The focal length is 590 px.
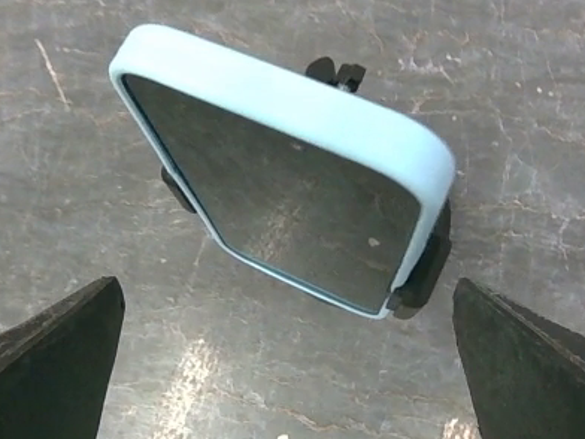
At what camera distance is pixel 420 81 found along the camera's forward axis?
0.382 m

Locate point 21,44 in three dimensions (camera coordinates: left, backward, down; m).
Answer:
(0.210, -0.447, -0.136)

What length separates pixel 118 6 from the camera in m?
0.438

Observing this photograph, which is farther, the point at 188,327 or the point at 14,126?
the point at 14,126

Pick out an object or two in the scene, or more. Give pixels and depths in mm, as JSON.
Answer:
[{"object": "phone", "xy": [284, 187], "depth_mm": 140}]

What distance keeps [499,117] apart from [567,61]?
0.057 meters

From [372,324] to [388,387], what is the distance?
0.037 m

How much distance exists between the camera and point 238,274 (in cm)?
37.6

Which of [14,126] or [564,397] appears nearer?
[564,397]

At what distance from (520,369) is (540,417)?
0.035 ft

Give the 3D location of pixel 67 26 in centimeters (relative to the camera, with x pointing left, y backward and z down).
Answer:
(17.2, -44.3, -14.8)

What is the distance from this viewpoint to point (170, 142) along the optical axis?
148mm

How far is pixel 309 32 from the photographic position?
1.326 feet

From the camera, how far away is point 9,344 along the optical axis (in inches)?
4.02

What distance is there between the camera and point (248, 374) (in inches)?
14.21

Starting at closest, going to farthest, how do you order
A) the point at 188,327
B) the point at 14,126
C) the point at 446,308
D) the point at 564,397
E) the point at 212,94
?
the point at 564,397 → the point at 212,94 → the point at 446,308 → the point at 188,327 → the point at 14,126

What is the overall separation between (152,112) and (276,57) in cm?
28.6

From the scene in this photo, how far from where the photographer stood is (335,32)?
401mm
